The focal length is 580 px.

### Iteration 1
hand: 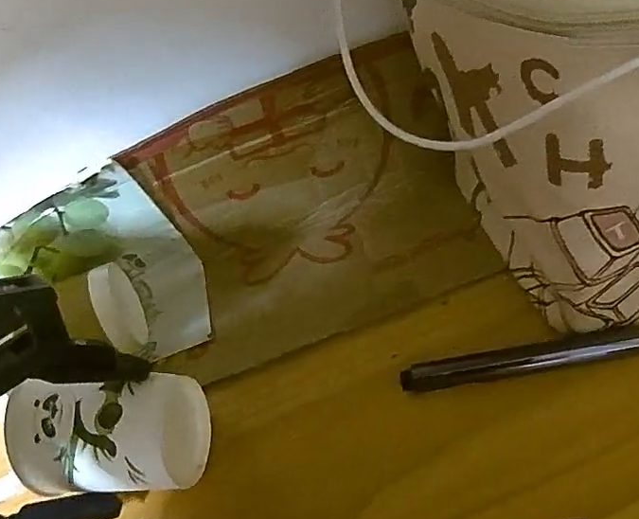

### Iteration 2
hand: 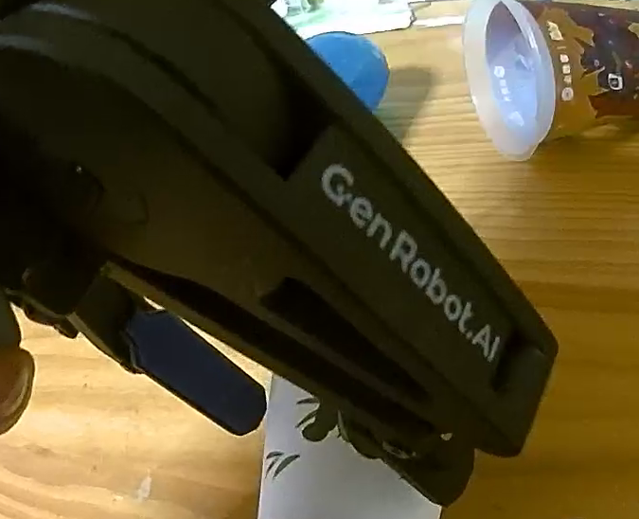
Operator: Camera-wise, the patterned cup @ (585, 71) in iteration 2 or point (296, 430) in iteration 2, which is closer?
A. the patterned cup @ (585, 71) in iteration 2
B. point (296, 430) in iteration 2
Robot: B
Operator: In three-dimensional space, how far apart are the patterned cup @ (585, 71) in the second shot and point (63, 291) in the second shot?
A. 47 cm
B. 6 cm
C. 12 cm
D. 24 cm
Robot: D
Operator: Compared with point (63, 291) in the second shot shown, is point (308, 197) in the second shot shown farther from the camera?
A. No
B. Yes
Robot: A
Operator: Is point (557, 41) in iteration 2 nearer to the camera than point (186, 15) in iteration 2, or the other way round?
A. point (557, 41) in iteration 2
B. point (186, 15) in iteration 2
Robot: B
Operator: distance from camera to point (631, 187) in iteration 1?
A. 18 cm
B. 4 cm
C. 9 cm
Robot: A
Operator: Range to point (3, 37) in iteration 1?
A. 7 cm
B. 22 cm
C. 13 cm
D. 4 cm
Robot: B
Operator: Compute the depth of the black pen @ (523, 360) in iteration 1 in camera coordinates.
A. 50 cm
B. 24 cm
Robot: B
